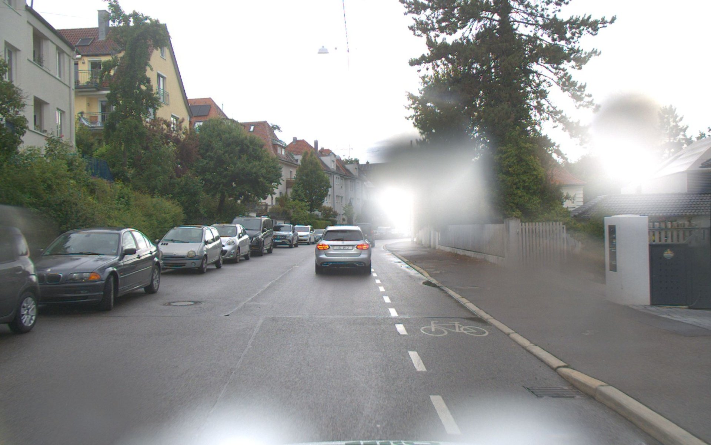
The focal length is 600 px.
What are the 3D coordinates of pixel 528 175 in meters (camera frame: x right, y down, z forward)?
(6.12, -1.52, 21.88)

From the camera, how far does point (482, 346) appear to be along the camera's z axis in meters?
7.82

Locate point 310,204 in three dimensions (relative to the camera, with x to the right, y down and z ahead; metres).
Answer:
(-6.74, -1.80, 78.75)

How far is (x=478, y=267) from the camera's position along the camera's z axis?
19542 millimetres

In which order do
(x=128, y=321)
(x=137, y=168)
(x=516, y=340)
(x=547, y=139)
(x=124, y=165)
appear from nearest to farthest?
(x=516, y=340) → (x=128, y=321) → (x=547, y=139) → (x=124, y=165) → (x=137, y=168)

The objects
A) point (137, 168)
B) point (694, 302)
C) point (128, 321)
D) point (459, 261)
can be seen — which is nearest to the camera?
point (128, 321)

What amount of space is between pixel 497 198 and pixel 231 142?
26.4m

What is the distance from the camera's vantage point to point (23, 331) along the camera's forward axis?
843 centimetres

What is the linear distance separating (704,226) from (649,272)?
153cm

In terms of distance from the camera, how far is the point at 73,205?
57.7 ft

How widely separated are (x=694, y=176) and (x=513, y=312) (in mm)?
36896

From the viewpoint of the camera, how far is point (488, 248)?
69.2ft

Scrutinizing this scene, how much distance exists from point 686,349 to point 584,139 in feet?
62.7

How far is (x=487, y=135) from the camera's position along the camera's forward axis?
84.6ft

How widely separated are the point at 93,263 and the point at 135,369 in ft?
16.5

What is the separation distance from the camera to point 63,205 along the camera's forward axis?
17641 mm

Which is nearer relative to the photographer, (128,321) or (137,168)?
(128,321)

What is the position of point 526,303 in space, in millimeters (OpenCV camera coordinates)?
(3089, 1514, 11204)

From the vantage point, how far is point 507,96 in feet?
75.5

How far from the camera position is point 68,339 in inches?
322

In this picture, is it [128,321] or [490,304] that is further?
[490,304]

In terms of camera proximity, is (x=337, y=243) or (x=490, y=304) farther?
(x=337, y=243)

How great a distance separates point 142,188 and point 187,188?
2.65 metres
